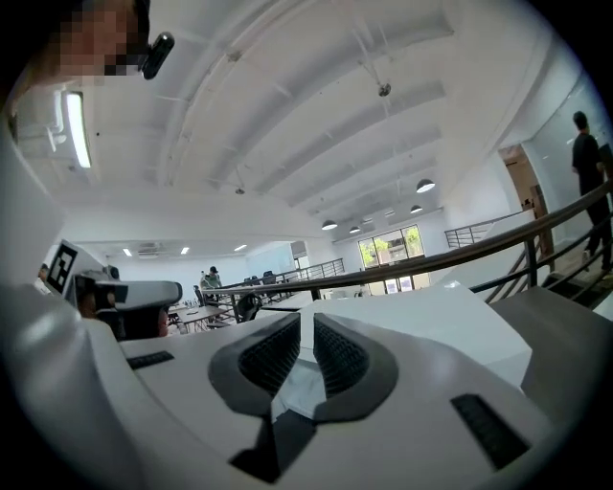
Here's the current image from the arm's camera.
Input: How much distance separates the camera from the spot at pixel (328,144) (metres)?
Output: The spot at pixel (328,144) lies at roughly 3.107 metres from the camera.
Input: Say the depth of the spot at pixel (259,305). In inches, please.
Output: The spot at pixel (259,305) sits 45.4 inches from the camera.
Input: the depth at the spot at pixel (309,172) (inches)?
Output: Relative to the camera, the spot at pixel (309,172) sits at a depth of 165.2 inches.
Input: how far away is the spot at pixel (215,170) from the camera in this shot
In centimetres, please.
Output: The z-distance from the camera to the spot at pixel (215,170) is 302.8 centimetres.
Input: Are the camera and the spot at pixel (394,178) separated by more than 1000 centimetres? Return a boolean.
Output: false
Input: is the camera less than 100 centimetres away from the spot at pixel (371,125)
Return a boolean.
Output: false
